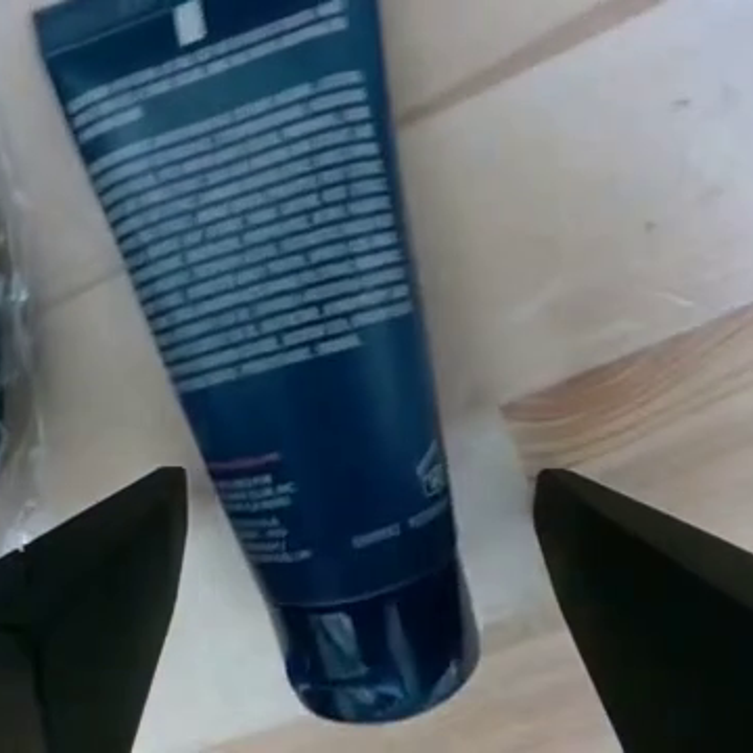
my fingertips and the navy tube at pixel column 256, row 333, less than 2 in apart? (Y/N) Y
